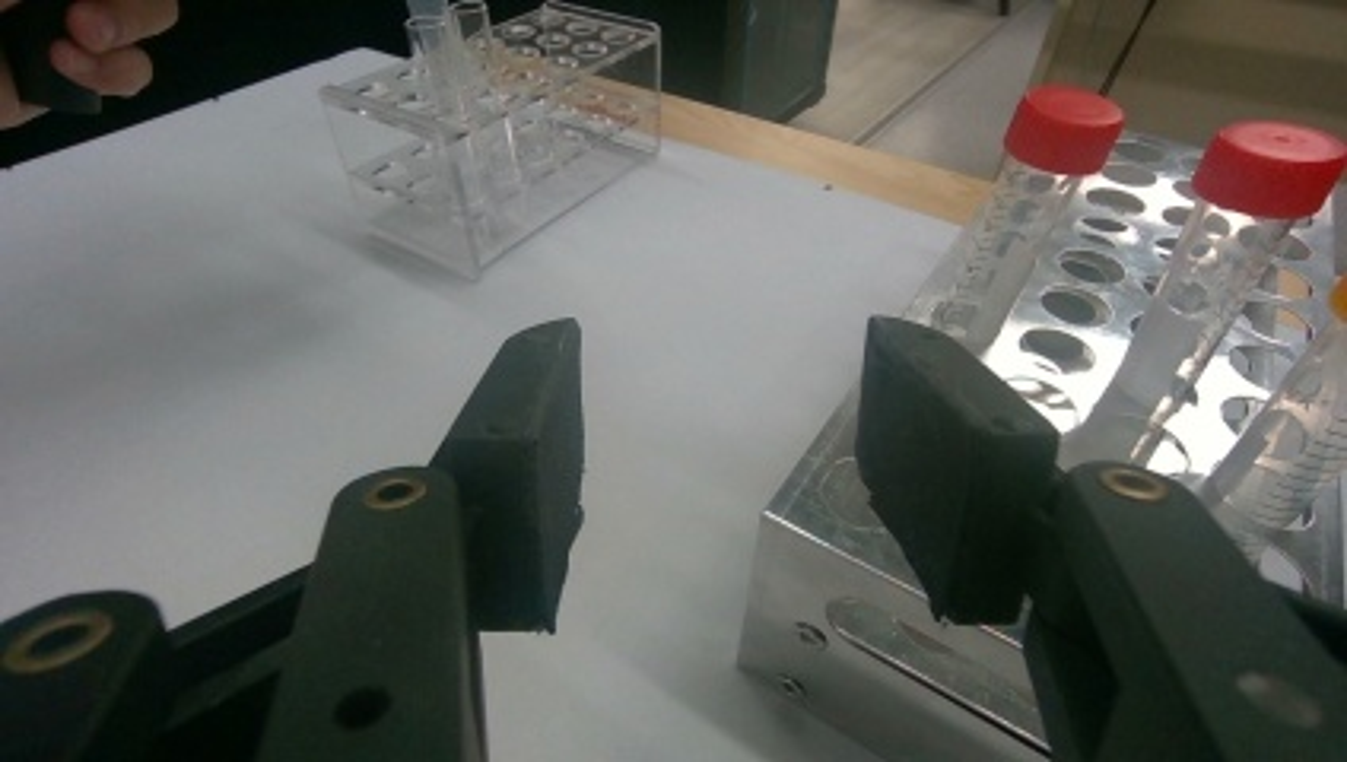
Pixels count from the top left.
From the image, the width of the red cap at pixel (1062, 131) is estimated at 0.02m.
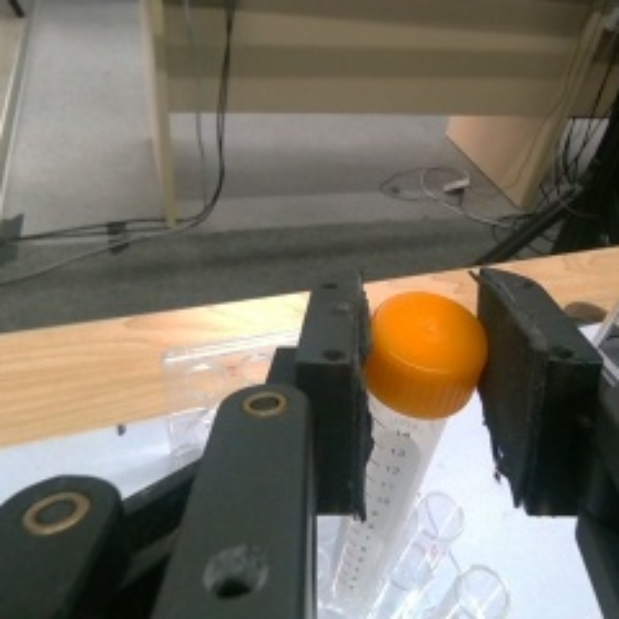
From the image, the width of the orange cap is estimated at 0.02m.
